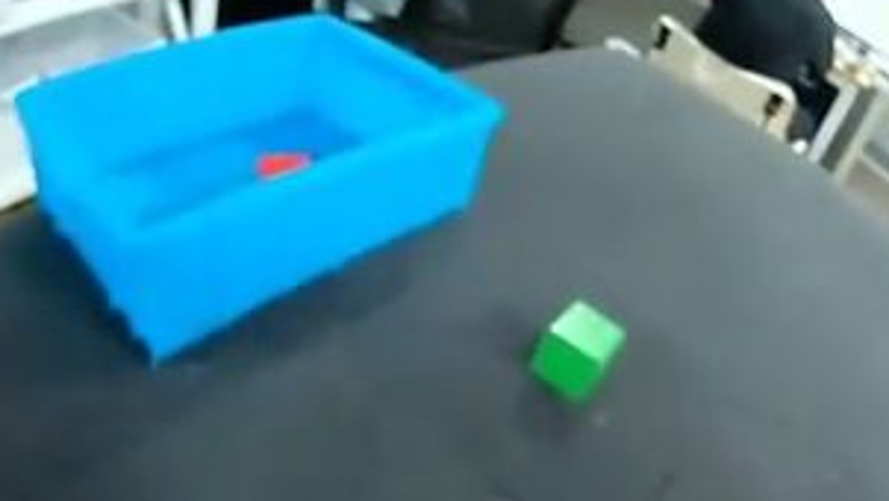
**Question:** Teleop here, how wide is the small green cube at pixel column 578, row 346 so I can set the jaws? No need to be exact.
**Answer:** Around 33 millimetres

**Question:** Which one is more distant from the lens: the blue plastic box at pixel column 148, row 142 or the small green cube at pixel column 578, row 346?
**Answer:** The blue plastic box

